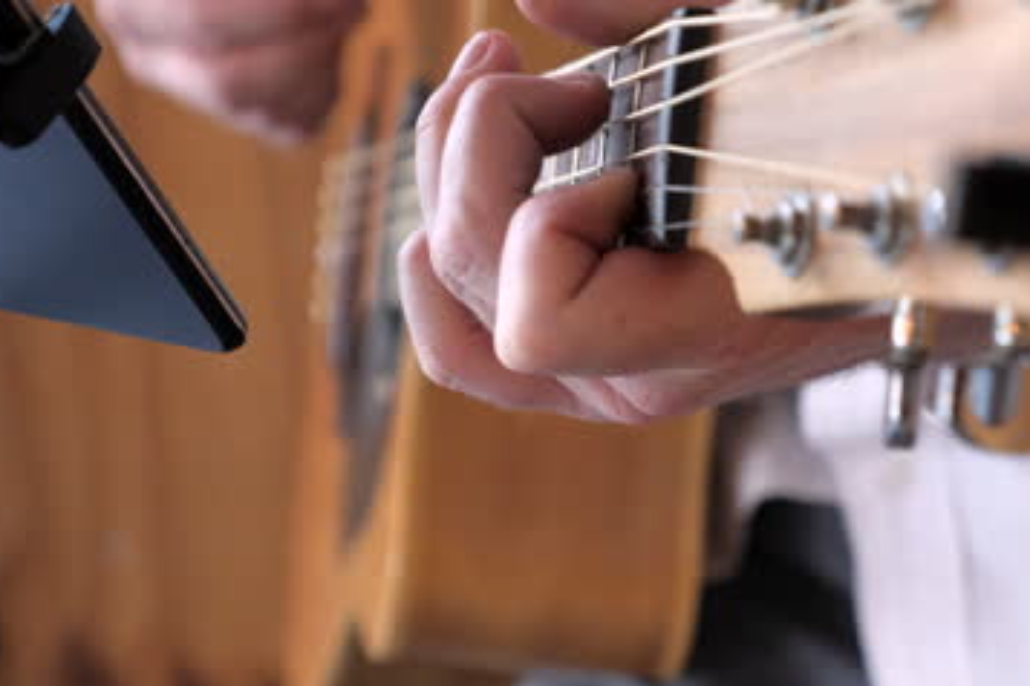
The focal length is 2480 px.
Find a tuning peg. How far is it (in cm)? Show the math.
Position in the image: (907, 373)
Endpoints: (898, 448), (913, 301)
Size in the image = sqrt((913 - 898)**2 + (448 - 301)**2) = 148 px
Actual size ~ 2.4 cm
Distance from the camera = focal length * actual size / size in the image = 2480 * 2.4 / 148 = 40.2 cm
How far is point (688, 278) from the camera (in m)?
0.445
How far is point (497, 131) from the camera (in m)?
0.449
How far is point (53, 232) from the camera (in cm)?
43.2
